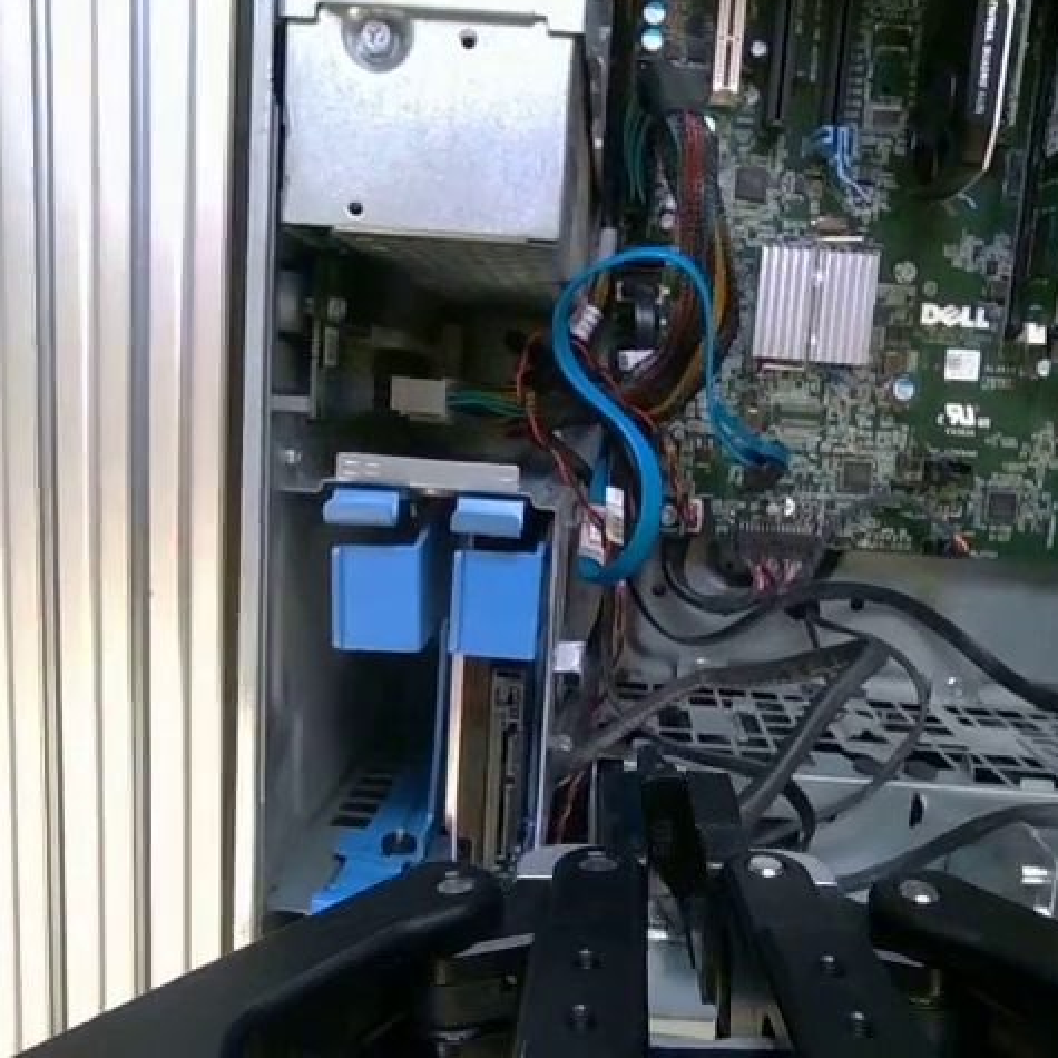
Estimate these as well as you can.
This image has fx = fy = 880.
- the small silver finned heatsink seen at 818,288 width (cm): 4.3
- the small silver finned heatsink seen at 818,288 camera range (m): 0.324
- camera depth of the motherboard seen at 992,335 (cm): 33.1
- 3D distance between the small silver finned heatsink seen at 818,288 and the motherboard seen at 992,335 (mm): 70
